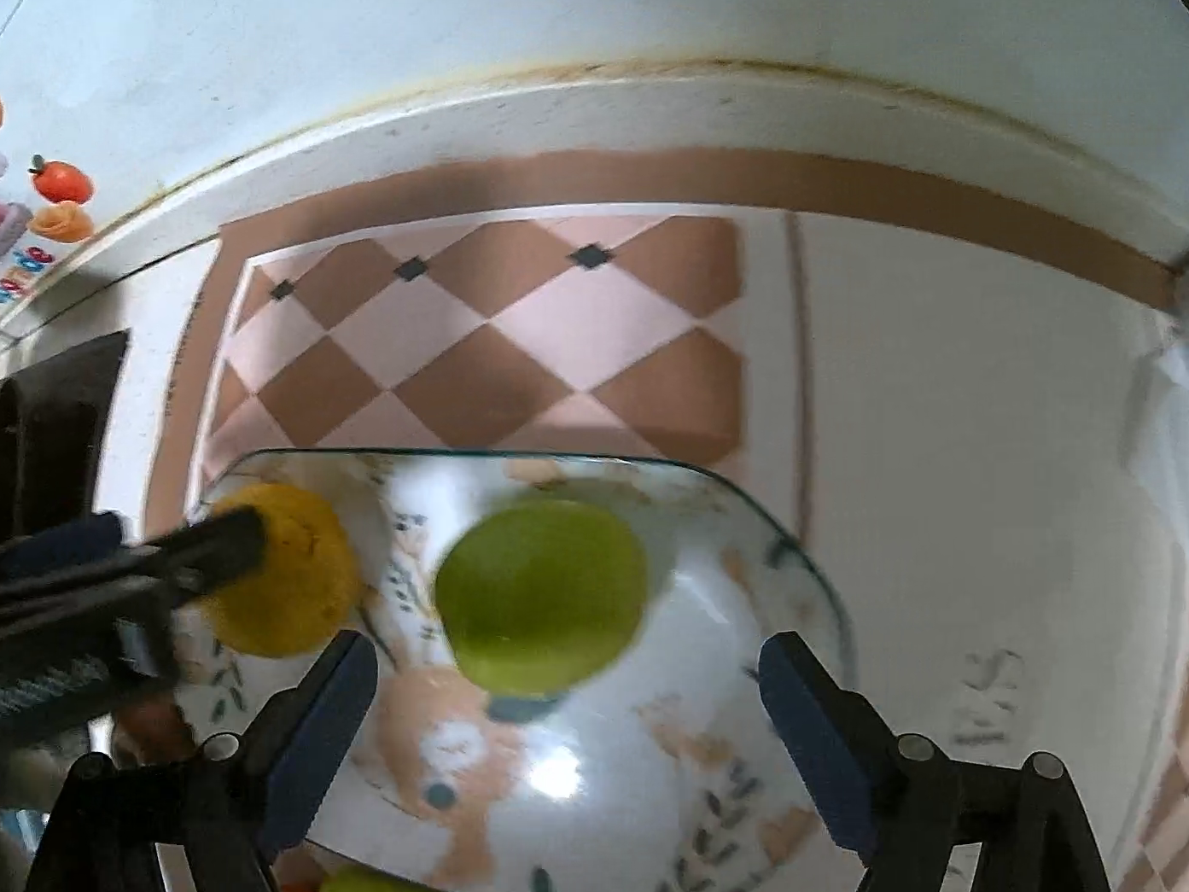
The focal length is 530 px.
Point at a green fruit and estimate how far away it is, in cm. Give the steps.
Position in the image: (543, 589)
Edges: (445, 633), (645, 560)
Span in the image = √((645 − 445)² + (633 − 560)²) = 213 px
True span ≈ 5.5 cm
Depth = focal length × true span / span in the image = 530 × 5.5 / 213 = 13.7 cm
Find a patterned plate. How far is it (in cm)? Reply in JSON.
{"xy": [638, 796], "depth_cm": 15.4}
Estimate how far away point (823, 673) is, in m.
0.09
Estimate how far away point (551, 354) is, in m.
0.19
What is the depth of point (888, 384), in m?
0.16
